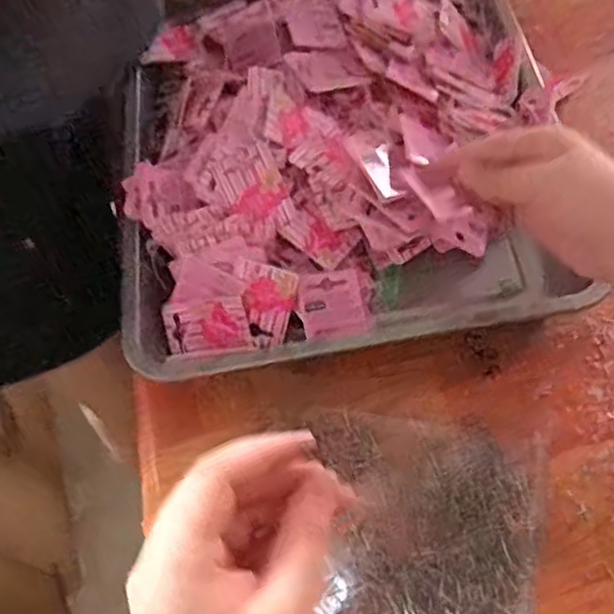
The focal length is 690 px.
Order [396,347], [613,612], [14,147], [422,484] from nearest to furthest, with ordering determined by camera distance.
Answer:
1. [613,612]
2. [422,484]
3. [396,347]
4. [14,147]

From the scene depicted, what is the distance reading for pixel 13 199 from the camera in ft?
1.874

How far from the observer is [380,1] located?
25.01 inches

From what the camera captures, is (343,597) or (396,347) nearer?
(343,597)

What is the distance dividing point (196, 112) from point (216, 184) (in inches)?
3.02

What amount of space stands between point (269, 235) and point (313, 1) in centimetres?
24.2

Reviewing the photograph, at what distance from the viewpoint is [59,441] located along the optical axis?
1274mm

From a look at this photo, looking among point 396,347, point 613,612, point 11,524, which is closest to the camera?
point 613,612

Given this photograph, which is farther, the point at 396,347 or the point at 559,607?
the point at 396,347

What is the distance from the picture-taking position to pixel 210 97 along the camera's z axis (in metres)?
0.580

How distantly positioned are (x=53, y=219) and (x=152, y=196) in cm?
9.6

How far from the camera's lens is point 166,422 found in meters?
0.510

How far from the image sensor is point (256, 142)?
53.9 cm

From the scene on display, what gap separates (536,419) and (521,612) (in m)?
0.131

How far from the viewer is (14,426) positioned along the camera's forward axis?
1195 mm

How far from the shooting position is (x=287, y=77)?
588 mm

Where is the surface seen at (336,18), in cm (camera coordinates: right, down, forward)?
(2.9, -24.1, 62.5)

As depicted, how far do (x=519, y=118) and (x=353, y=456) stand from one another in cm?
30.2

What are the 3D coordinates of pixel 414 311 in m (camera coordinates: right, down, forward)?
(0.082, 0.004, 0.517)

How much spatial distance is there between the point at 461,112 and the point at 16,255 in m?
0.364

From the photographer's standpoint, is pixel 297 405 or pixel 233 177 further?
pixel 233 177

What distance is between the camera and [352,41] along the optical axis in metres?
0.601

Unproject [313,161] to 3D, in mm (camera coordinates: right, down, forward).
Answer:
(8, -107, 543)
